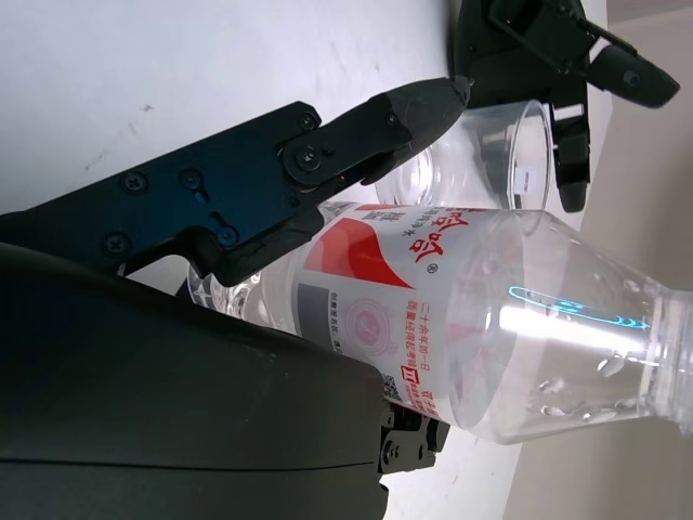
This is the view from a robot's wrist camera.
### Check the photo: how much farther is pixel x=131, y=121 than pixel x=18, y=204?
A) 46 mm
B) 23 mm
B)

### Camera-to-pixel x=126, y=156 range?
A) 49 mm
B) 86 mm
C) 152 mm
C)

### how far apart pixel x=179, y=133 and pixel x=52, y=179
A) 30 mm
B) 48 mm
B)

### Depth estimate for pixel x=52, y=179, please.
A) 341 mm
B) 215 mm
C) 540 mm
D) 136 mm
D)

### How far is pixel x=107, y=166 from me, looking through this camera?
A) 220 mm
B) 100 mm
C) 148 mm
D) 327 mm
C)

